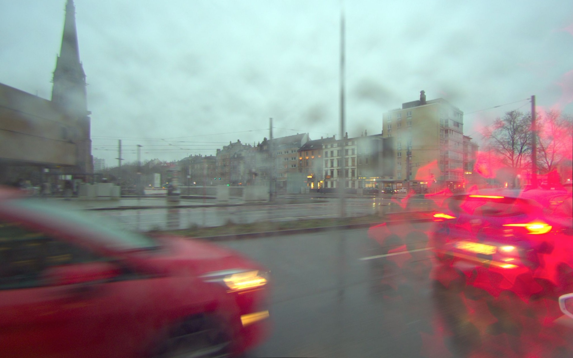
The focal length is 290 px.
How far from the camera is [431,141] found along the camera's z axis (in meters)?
77.6

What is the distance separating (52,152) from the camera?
909 inches

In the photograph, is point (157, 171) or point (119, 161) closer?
point (119, 161)

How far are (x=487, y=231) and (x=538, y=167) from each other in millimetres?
25044

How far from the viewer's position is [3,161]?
2322 centimetres

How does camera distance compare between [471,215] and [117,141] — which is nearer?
[471,215]

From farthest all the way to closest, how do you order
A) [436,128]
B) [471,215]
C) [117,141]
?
[436,128], [117,141], [471,215]

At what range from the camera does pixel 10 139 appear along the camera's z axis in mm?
19677

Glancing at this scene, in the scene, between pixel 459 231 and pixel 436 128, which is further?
pixel 436 128

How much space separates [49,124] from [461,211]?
28524 mm

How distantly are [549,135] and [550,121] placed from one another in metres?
0.99

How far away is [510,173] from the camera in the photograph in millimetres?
74458

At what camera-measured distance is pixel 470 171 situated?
61.0m

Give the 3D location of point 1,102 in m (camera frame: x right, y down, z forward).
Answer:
(-18.70, -4.91, 19.10)

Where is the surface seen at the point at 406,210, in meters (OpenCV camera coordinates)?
(6.00, 1.45, 14.99)

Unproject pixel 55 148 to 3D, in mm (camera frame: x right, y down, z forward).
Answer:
(-18588, -2520, 23396)

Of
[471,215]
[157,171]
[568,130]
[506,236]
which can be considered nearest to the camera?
[506,236]

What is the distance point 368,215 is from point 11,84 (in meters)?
24.4

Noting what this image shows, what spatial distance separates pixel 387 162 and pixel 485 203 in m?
7.87

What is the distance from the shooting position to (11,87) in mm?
19735

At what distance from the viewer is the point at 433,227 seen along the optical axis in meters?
4.82

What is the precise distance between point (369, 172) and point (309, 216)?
3322mm

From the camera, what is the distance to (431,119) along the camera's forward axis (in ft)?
254
